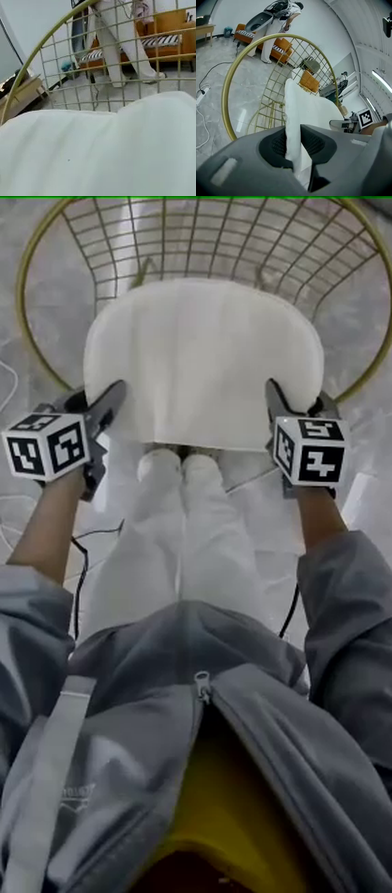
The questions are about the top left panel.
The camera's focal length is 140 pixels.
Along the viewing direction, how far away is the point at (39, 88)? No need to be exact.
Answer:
roughly 255 centimetres
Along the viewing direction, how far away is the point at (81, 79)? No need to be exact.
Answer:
roughly 263 centimetres
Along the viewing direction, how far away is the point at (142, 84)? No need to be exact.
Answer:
roughly 156 centimetres
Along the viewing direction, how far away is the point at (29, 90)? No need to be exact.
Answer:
roughly 192 centimetres
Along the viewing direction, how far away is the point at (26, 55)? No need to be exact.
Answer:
roughly 244 centimetres
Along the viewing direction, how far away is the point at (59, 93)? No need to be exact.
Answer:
roughly 246 centimetres
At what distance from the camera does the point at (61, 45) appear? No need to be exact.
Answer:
roughly 290 centimetres
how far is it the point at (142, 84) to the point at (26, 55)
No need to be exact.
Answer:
roughly 198 centimetres
